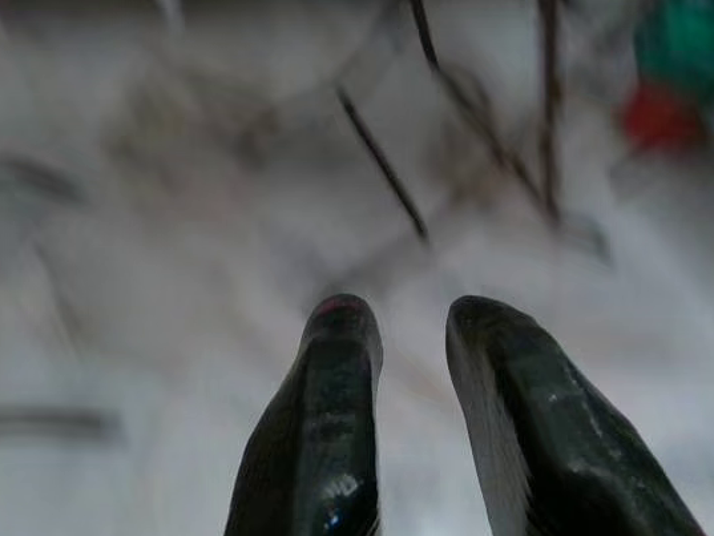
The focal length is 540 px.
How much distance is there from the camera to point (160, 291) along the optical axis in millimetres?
864

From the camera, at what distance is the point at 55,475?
29.34 inches

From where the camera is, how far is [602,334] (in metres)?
0.92

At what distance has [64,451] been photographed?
0.75 meters

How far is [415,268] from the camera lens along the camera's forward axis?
0.94 metres

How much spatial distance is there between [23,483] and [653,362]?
3.313 feet

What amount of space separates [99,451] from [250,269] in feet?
1.18

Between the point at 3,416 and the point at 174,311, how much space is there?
282 millimetres

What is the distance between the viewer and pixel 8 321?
0.81 metres

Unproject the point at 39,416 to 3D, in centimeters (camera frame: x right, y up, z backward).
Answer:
(-46.9, -22.0, -76.5)

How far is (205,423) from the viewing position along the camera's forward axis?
0.78 metres

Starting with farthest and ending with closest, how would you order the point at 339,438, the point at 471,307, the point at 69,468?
the point at 69,468, the point at 471,307, the point at 339,438

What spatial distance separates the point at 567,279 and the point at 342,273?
0.42 metres

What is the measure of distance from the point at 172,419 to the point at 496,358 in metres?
0.79

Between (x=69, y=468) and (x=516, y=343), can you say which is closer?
(x=516, y=343)

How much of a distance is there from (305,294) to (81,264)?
14.74 inches

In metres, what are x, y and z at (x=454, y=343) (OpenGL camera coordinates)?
(0.017, -0.013, -0.092)

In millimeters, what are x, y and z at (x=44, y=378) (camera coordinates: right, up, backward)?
(-471, -167, -784)

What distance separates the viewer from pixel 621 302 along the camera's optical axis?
968 millimetres

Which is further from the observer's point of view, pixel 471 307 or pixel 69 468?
pixel 69 468

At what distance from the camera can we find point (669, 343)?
92.8cm

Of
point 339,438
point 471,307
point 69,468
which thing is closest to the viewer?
point 339,438

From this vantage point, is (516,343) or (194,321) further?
(194,321)
